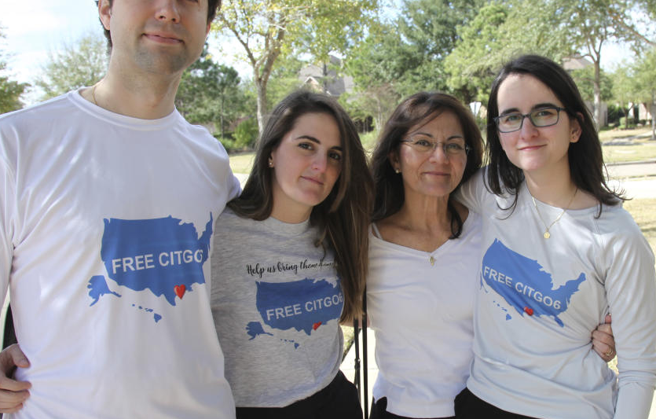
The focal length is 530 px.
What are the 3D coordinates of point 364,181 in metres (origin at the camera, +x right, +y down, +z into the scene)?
(0.18, -0.13, 2.53)

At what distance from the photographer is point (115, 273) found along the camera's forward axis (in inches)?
66.3

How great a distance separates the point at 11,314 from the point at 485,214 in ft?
6.32

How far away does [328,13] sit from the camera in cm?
1143

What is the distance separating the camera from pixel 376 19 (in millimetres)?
12229

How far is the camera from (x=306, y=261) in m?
2.27

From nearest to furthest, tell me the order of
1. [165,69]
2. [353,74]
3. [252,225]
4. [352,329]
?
[165,69] → [252,225] → [352,329] → [353,74]

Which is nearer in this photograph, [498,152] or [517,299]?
[517,299]

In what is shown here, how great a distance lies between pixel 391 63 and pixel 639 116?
40880 mm

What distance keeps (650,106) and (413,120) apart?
5902cm

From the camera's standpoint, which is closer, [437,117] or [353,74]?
[437,117]

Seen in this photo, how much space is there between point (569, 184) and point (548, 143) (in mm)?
211

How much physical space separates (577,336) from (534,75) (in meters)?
1.02

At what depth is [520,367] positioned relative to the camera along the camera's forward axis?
2047 millimetres

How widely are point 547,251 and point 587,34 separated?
890 inches

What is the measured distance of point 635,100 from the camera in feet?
147

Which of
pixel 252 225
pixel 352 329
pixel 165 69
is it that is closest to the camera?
pixel 165 69

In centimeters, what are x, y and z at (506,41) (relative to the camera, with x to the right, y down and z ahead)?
(920, -867, 2714)

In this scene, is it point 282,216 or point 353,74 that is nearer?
point 282,216

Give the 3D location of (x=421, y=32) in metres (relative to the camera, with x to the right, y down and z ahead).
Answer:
(6.99, -13.21, 39.49)

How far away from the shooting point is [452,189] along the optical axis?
2655 millimetres

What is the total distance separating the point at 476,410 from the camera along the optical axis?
2.15 m

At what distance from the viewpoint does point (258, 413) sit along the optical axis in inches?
83.7
